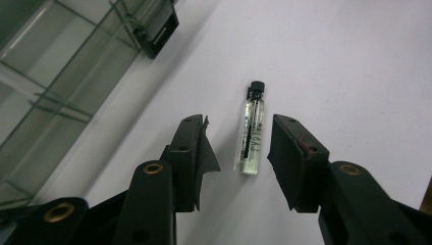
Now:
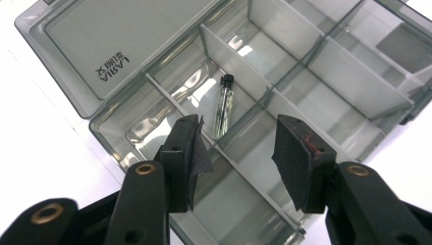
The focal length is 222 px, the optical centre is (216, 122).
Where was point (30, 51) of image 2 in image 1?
out of view
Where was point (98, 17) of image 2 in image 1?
out of view
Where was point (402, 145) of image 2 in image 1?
[188, 74]
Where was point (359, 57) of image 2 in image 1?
out of view
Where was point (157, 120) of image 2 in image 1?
out of view
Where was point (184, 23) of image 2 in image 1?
out of view
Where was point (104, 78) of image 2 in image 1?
out of view
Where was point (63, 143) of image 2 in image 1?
out of view
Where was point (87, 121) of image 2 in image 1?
out of view
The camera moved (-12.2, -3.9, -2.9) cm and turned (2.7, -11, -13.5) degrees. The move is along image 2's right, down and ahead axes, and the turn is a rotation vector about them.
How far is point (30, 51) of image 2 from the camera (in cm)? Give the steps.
In image 1: out of view, so can't triangulate
Estimated depth: about 19.9 cm
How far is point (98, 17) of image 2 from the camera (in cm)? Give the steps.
In image 1: out of view, so can't triangulate
Estimated depth: about 20.1 cm
